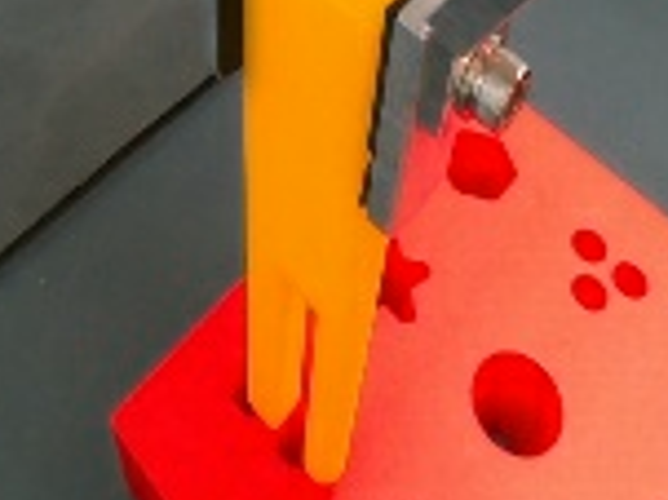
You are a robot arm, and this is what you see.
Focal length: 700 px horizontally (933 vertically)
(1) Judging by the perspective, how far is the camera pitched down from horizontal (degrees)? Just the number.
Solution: 52
